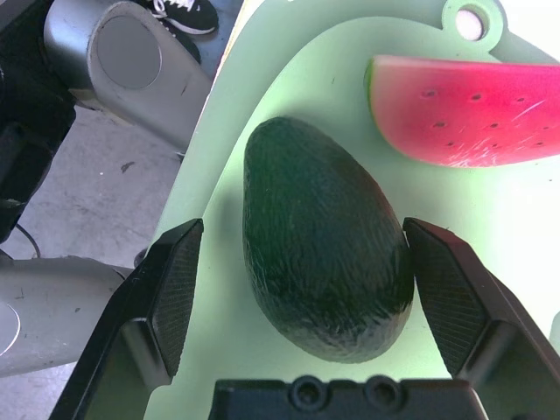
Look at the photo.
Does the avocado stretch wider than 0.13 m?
No
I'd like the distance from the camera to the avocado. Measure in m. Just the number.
0.104
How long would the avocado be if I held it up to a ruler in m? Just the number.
0.084
